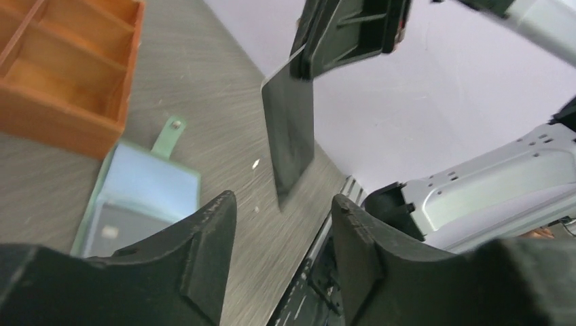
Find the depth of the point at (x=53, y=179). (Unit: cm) It's roughly 23.8 centimetres from the lens.
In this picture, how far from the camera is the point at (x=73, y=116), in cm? Roughly 23.5 centimetres.
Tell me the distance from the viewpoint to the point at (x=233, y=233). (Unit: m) The point at (x=233, y=233) sits about 0.145 metres away.
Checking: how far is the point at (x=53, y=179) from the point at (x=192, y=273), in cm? Approximately 22.7 centimetres.
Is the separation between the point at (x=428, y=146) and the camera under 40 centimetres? No.
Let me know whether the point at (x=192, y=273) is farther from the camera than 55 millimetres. Yes.
